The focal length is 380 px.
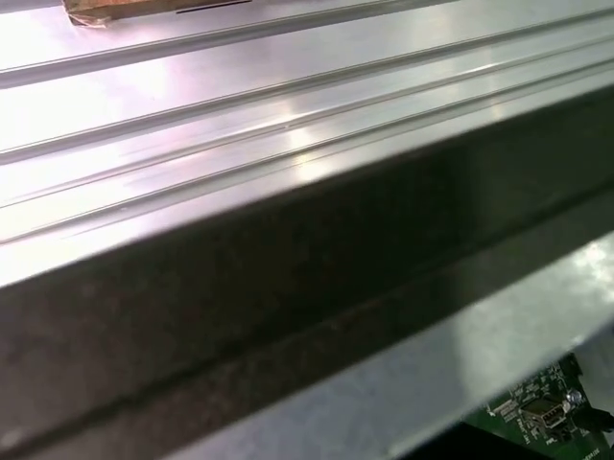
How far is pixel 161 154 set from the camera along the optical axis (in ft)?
0.641

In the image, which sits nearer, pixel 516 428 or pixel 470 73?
pixel 516 428

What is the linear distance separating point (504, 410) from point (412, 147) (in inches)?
6.00

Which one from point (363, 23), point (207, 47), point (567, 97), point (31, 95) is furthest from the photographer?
point (567, 97)

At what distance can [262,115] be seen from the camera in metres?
0.213

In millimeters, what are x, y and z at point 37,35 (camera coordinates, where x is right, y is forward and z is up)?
(-135, 190, 101)

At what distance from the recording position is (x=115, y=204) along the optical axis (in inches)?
7.29

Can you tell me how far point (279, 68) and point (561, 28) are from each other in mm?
221

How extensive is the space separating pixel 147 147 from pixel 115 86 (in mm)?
37

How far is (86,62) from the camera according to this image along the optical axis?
194mm

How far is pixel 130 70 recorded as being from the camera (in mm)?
199

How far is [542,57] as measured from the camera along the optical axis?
0.892 ft

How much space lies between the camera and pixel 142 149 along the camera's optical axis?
0.194 meters

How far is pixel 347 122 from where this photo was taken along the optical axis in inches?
8.88

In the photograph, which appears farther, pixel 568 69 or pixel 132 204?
pixel 568 69

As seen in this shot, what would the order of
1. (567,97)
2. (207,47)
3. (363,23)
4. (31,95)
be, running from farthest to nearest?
(567,97) → (363,23) → (207,47) → (31,95)

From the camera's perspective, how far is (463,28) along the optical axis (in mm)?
260

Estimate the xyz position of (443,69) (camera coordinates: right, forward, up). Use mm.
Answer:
(91, 250, 110)

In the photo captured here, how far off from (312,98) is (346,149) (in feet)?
0.120

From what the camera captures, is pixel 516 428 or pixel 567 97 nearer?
pixel 516 428

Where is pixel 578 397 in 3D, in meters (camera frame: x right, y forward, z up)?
(0.146, 0.202, -0.087)

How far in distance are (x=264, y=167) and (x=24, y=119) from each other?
0.388 feet

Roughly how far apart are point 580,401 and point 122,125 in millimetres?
283
